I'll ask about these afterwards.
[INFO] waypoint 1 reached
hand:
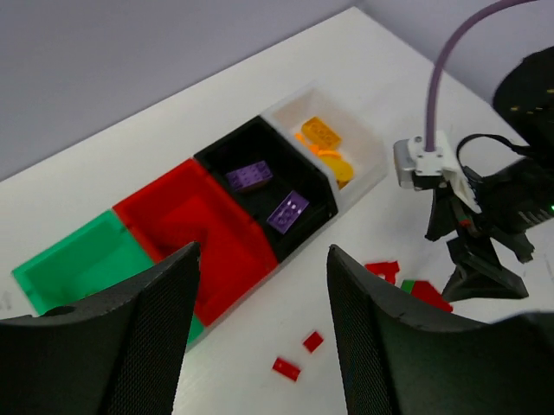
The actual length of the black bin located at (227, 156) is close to 184 millimeters.
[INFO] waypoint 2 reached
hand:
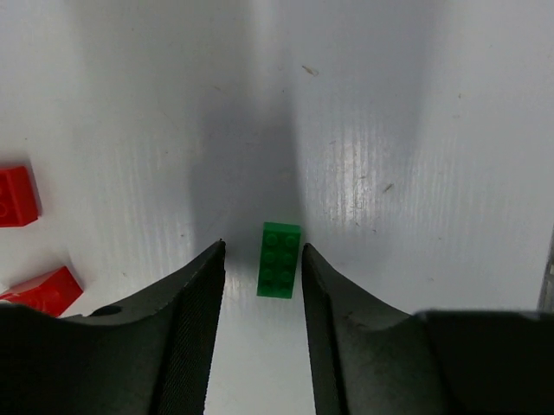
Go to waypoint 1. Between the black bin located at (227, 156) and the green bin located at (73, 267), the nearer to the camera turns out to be the green bin.
